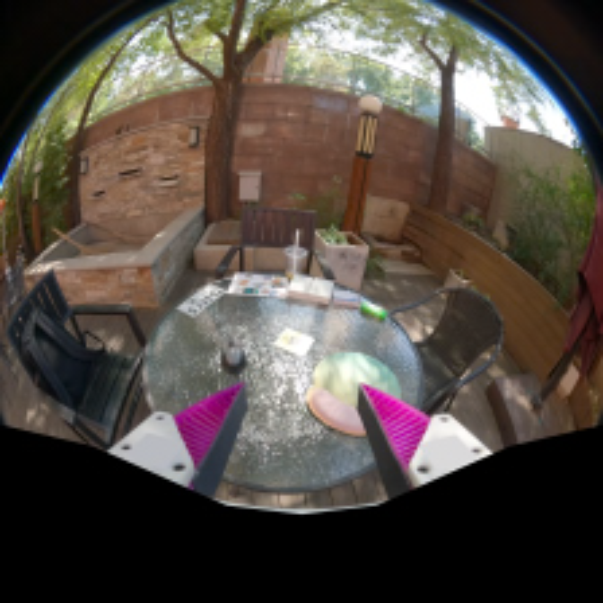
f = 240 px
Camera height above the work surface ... 459 mm.
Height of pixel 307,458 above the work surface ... 0 mm.
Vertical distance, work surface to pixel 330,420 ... 15 mm.
